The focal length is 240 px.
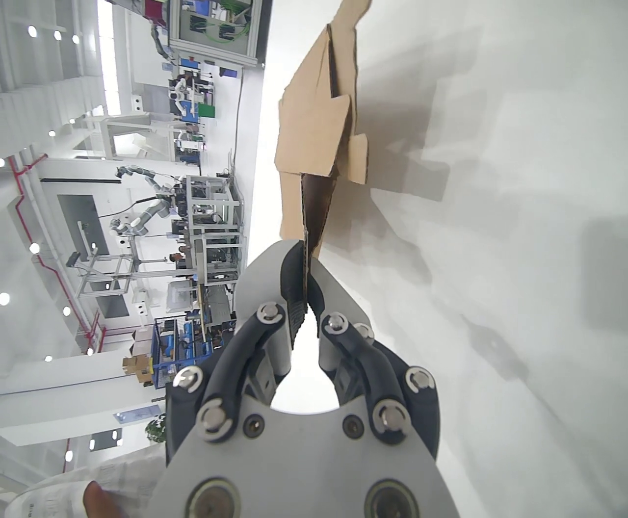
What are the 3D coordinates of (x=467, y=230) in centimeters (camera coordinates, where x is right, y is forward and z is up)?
(7.7, 10.8, 1.5)

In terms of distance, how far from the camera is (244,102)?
3.092 metres

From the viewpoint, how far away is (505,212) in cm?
9.4

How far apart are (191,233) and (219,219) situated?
0.503 metres

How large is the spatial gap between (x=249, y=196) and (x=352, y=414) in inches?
133.81

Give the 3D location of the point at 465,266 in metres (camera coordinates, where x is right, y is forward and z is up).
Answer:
(0.076, 0.110, -0.002)

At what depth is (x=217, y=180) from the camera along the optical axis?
4.105 meters

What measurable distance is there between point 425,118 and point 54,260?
22.139 ft

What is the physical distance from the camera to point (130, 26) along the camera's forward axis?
3972 millimetres

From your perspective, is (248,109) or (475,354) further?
(248,109)

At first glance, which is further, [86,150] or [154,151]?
[154,151]

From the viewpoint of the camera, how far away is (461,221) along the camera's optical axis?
0.111 meters

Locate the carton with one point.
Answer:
[314,162]

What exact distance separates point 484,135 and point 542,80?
2.7 cm

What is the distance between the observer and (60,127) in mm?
4535

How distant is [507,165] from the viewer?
91 millimetres

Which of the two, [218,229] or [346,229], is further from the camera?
[218,229]

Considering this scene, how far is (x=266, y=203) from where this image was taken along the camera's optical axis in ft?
1.310
